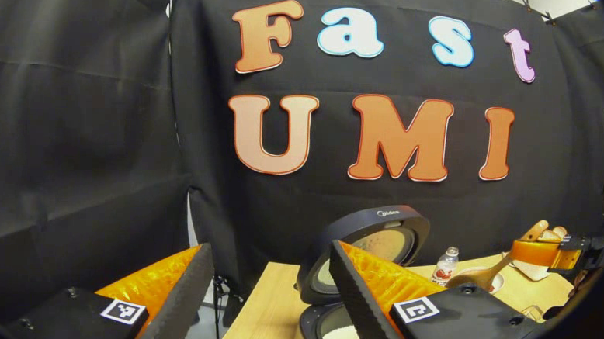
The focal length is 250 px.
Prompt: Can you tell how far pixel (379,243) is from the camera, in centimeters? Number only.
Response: 39.6

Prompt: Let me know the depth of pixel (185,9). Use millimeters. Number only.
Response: 778

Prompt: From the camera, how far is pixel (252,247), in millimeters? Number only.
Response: 1051

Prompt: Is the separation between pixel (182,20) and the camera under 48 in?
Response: yes

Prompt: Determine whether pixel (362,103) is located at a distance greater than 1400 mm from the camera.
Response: no

